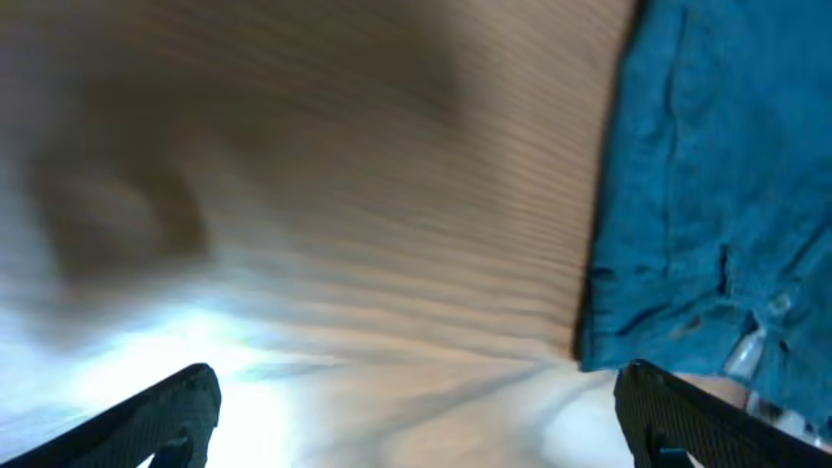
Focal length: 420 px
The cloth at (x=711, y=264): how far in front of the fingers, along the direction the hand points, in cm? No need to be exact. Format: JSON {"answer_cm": 16}
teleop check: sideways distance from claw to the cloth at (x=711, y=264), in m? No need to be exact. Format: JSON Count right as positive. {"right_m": 0.19}
